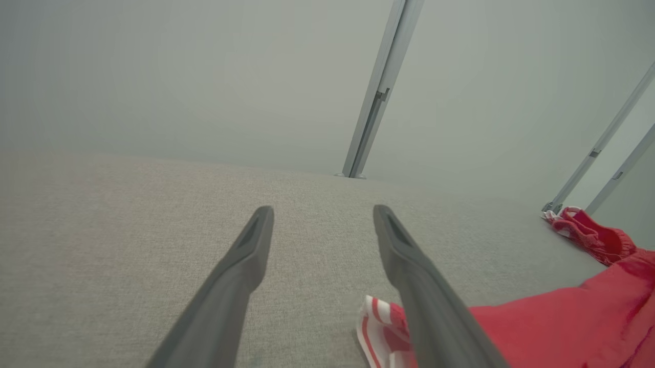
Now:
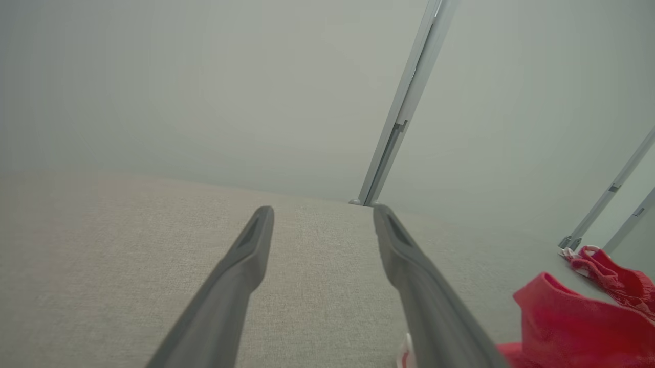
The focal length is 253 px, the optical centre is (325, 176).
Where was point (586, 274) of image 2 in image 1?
[568, 234]
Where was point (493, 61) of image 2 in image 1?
[477, 22]
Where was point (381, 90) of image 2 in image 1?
[362, 55]
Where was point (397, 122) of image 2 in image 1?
[379, 91]
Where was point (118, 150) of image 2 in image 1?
[83, 130]
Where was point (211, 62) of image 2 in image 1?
[175, 28]
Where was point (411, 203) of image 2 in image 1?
[396, 175]
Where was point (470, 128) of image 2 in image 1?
[454, 95]
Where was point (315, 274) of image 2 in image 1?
[290, 243]
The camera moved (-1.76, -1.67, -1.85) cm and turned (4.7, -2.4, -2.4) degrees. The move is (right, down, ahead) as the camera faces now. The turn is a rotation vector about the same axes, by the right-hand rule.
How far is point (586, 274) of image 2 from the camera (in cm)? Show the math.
Match in image 1: (568, 234)
Lens distortion: too large to triangulate
Depth: about 42.9 cm
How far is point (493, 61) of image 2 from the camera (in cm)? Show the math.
Match in image 1: (477, 22)
Lens distortion: small
Corrected for the turn = (477, 22) rotated by (-4.7, 2.4, 2.4) degrees = (490, 52)
Shift in y = 52 - 61 = -9 px, too small to triangulate
Depth: about 65.6 cm
